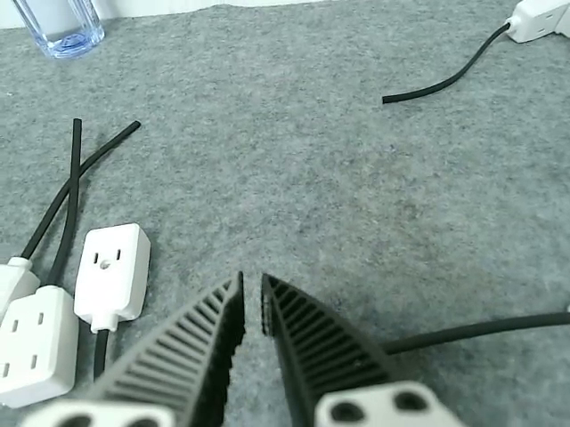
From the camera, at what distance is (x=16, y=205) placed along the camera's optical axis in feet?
0.82

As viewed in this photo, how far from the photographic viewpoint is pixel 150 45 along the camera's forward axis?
339 mm

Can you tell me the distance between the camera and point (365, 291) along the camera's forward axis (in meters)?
0.19

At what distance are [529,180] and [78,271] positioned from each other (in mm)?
231

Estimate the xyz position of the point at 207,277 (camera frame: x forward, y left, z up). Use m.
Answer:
(0.203, 0.038, -0.031)

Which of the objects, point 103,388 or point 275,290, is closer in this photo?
point 103,388

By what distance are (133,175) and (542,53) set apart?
0.29 m

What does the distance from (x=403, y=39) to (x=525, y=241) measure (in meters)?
0.19

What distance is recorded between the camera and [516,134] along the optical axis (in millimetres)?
232

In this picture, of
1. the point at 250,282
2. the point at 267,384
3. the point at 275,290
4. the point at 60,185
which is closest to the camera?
the point at 275,290

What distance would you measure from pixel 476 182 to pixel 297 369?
17.2 cm

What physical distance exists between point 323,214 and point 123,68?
0.22 meters

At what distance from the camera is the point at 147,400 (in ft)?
0.25

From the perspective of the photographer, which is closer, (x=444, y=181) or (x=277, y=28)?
(x=444, y=181)

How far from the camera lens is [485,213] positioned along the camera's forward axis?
0.666 ft

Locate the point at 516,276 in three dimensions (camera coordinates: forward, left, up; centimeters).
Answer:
(18.2, -10.5, -2.8)

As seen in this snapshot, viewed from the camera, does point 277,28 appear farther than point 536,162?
Yes

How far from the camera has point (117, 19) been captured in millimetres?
372

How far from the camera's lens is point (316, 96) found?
279 mm

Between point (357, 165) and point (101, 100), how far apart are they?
0.656 feet

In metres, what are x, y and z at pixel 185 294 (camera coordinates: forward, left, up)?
(0.199, 0.048, -0.039)

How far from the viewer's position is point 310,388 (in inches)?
3.13

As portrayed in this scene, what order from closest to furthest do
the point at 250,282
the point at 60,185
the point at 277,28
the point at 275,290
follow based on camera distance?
the point at 275,290 → the point at 250,282 → the point at 60,185 → the point at 277,28
